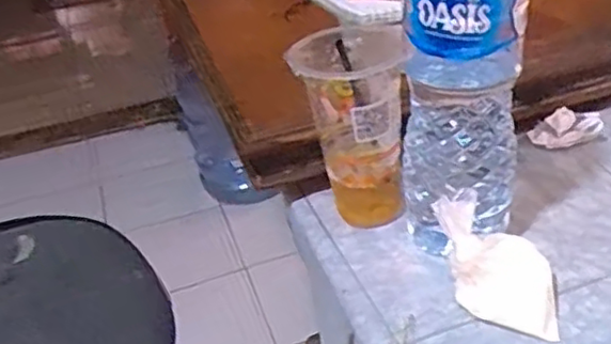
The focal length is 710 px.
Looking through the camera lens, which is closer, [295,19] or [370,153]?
[370,153]

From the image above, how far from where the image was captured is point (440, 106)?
0.511 metres

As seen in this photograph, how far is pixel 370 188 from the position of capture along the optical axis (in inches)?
23.46

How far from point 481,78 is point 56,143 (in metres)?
2.256

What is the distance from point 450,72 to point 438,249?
0.150 meters

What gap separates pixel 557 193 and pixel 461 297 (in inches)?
6.73

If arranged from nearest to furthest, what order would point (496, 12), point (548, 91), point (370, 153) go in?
point (496, 12) < point (370, 153) < point (548, 91)

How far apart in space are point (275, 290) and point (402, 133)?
1.303 metres

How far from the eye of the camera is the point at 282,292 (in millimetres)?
1793

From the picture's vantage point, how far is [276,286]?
180.5cm

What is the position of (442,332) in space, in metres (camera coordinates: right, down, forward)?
(0.099, 0.117, 0.503)

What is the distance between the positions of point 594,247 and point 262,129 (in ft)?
0.981

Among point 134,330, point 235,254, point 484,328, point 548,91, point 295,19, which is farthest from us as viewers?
point 235,254

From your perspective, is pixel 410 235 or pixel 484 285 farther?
pixel 410 235

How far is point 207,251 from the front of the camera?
6.348 feet

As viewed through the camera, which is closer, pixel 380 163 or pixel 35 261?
pixel 380 163

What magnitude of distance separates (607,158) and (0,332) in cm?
60.4

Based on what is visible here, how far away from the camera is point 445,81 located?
51.5 cm

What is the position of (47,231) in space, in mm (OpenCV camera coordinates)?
(-249, 58, 734)

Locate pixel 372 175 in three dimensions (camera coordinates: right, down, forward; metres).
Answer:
(0.055, 0.003, 0.579)

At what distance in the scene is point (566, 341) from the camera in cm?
47.9

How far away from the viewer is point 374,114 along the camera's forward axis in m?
0.543

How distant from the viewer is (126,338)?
0.779 metres
